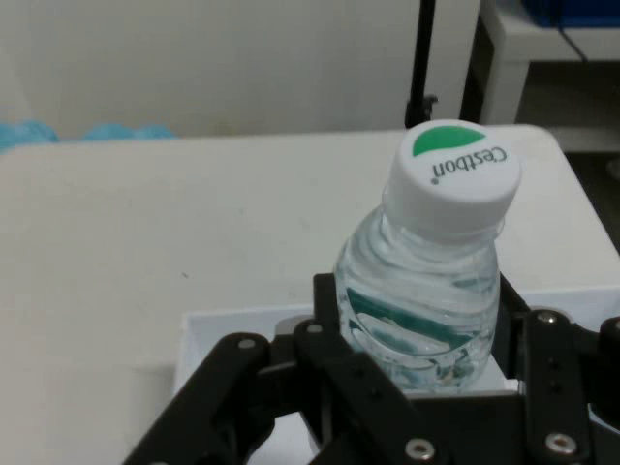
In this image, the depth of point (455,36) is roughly 106.1cm.
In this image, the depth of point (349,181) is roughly 56.3cm.
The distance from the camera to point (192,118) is 109.8cm.
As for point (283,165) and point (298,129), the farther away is point (298,129).
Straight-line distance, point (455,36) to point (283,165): 62.6cm.
